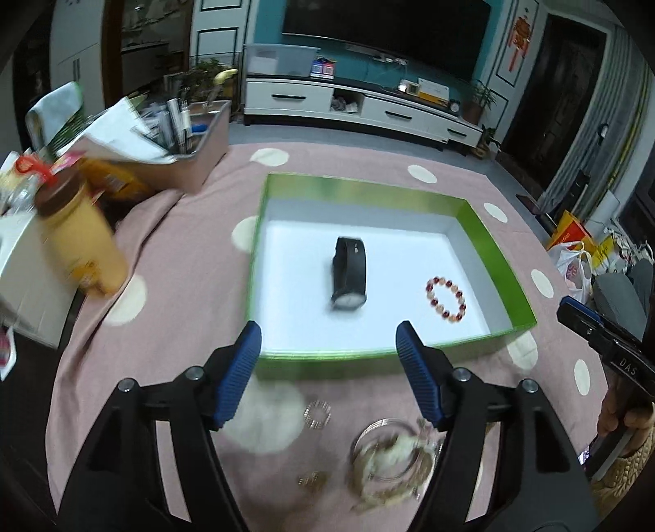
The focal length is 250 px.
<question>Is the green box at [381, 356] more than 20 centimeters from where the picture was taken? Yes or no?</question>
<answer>no</answer>
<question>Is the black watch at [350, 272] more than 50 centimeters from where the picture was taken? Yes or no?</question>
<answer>no</answer>
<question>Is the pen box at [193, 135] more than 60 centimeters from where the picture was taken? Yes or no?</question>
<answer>no</answer>
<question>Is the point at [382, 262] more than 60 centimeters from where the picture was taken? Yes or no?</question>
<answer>no</answer>
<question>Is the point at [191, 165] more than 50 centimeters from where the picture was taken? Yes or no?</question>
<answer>no</answer>
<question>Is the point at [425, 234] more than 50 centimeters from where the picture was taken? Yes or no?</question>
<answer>no</answer>
